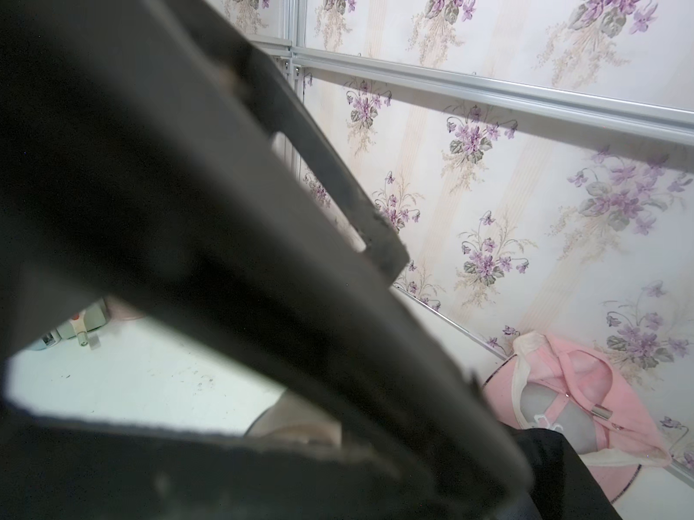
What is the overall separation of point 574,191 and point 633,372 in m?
0.279

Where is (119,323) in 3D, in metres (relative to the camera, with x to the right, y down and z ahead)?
(-0.381, 0.098, 0.467)

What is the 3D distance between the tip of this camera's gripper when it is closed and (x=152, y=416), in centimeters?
39.1

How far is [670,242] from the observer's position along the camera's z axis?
40.4cm

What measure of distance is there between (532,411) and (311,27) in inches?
31.31

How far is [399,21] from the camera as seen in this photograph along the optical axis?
0.523 meters

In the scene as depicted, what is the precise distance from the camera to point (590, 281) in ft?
1.548

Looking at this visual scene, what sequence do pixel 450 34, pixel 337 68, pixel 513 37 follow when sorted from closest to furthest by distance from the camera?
pixel 513 37
pixel 450 34
pixel 337 68

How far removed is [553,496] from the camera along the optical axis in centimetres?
28.5

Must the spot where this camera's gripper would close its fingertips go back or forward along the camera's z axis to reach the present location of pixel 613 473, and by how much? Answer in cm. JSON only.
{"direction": "forward", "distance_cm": 27.1}

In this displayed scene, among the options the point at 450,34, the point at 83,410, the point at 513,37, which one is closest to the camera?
the point at 83,410

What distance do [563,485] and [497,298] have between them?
32.9 centimetres

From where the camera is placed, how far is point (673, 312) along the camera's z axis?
0.424 metres

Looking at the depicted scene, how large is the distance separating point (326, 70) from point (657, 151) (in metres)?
0.576

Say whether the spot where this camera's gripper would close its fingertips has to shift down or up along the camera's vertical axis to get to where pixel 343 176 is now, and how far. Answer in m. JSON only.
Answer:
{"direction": "up", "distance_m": 0.076}

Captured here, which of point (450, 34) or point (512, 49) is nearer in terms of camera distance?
point (512, 49)

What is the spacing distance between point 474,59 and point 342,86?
0.273 m

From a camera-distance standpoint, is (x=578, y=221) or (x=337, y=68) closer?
(x=578, y=221)

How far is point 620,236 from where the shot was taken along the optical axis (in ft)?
1.424

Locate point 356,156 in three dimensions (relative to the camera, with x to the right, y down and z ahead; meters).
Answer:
(0.021, -0.223, 0.674)

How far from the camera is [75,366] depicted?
0.397m

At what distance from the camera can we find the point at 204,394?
1.306 ft

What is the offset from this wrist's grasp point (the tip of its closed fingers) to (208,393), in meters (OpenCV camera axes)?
(-0.190, 0.124, 0.304)

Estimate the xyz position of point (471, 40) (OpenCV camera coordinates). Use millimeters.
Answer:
(195, -323, 469)

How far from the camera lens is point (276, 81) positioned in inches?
3.55

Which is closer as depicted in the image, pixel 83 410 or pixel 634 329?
pixel 83 410

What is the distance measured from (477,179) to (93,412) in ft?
2.169
